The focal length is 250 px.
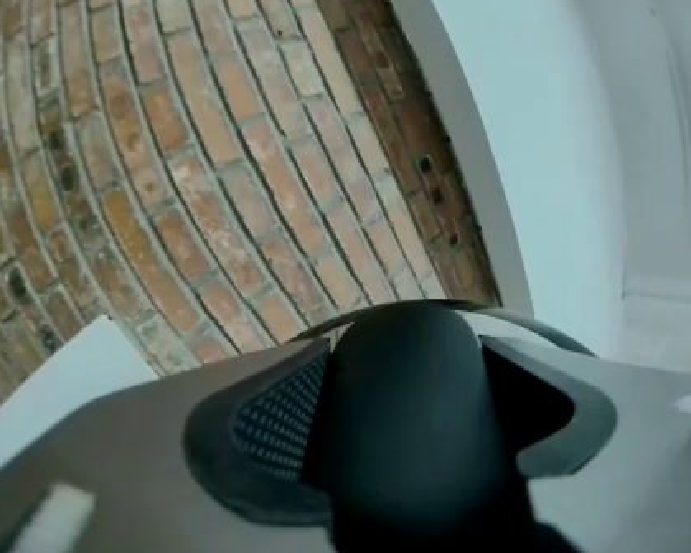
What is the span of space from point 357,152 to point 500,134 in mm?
291

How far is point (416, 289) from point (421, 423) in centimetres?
50.0

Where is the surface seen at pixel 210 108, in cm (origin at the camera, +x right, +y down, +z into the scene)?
(-21.8, -23.7, 31.2)

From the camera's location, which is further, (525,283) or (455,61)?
(525,283)

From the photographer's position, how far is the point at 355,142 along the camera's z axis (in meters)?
0.418

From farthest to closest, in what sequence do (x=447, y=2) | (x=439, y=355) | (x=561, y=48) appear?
(x=561, y=48) > (x=447, y=2) > (x=439, y=355)

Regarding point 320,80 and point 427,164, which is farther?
point 427,164

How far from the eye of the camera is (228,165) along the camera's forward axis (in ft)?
1.145

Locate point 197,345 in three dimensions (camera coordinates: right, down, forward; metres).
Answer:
(-0.237, 0.117, 0.395)

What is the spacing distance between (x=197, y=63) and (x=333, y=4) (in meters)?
0.292

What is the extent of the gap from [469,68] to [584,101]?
0.581 m

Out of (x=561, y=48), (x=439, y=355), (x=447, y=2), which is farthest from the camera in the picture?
(x=561, y=48)

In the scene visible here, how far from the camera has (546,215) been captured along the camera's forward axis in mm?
475

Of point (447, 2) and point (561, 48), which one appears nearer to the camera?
point (447, 2)

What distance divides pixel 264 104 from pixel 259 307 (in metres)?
0.328

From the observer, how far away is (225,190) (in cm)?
35.8

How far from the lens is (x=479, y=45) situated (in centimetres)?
30.1

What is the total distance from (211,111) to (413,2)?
0.425 metres

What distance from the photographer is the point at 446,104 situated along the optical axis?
38.5cm

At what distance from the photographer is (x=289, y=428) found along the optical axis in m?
0.094

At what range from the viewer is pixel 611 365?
5.4 centimetres

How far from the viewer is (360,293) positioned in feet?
1.636

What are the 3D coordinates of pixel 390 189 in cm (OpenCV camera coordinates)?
(8.6, -17.4, 47.1)
